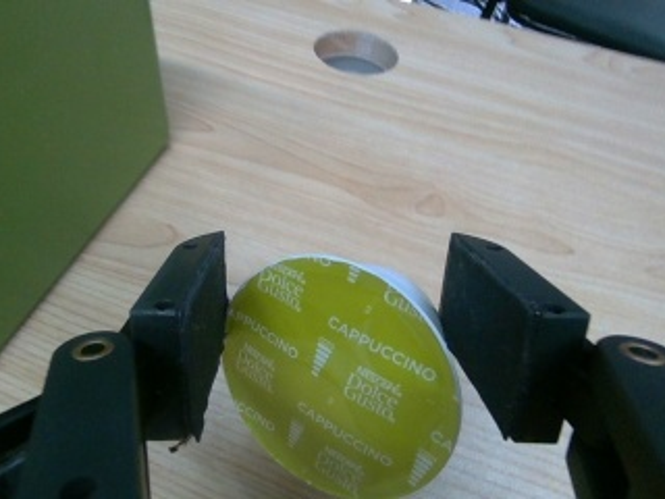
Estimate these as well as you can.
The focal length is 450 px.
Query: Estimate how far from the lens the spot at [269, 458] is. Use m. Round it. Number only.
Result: 0.13
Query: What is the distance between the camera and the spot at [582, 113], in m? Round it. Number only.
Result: 0.26
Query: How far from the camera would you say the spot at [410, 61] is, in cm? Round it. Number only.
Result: 27
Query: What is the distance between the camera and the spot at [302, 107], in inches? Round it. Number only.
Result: 9
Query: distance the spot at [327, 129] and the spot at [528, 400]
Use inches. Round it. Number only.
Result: 7
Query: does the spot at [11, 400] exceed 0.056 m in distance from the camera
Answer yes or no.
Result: yes
